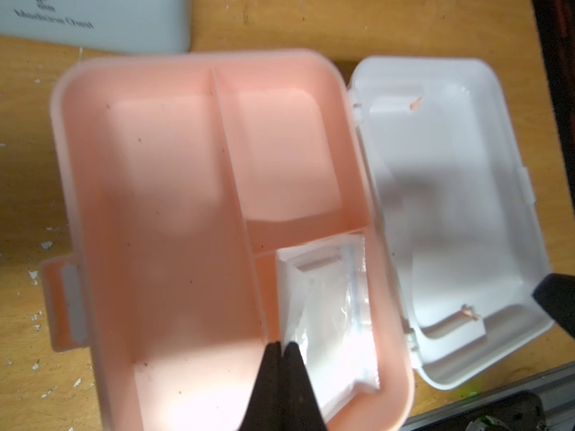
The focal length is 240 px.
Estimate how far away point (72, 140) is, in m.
0.115
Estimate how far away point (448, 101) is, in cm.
20.1
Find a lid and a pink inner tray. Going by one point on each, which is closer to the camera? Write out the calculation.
Lid: at (454, 195), depth ≈ 19.6 cm
Pink inner tray: at (210, 157), depth ≈ 14.0 cm
Depths: 14.0 < 19.6
Answer: pink inner tray
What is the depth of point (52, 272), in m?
0.110
